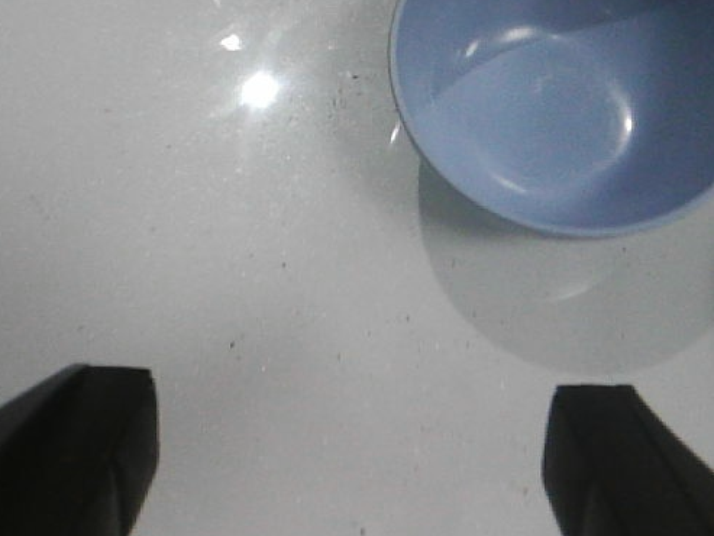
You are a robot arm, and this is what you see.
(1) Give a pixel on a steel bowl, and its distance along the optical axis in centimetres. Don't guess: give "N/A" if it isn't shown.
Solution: N/A
